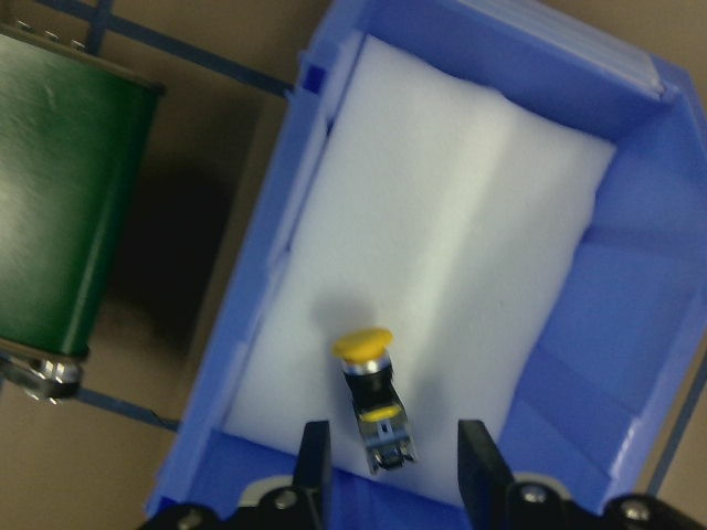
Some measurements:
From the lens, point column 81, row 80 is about 0.26 m away.
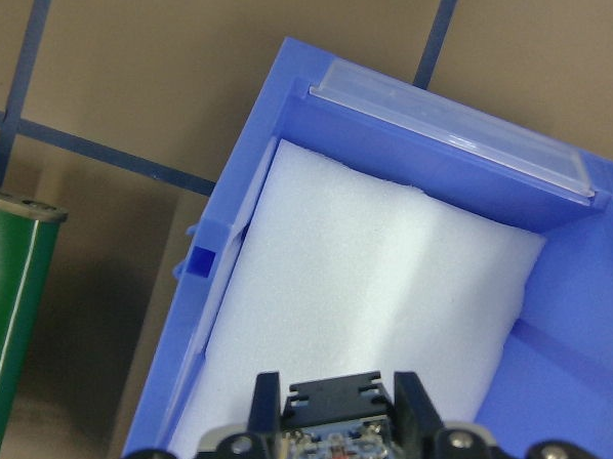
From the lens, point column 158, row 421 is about 0.18 m away.
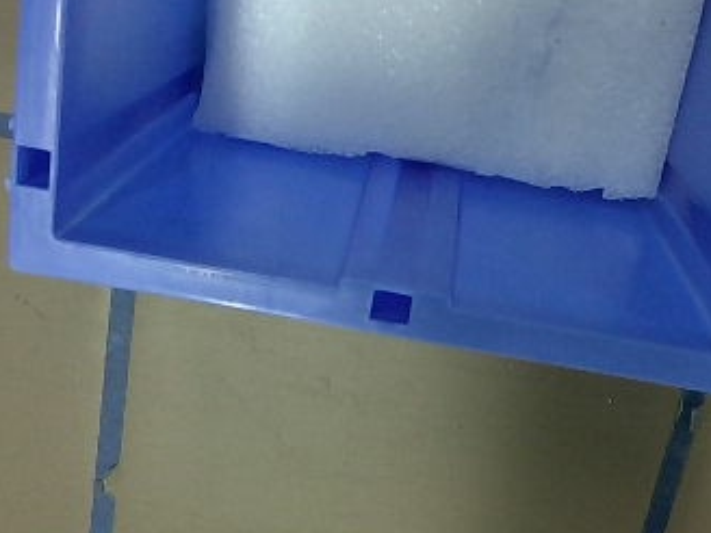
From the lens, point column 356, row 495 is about 0.43 m away.
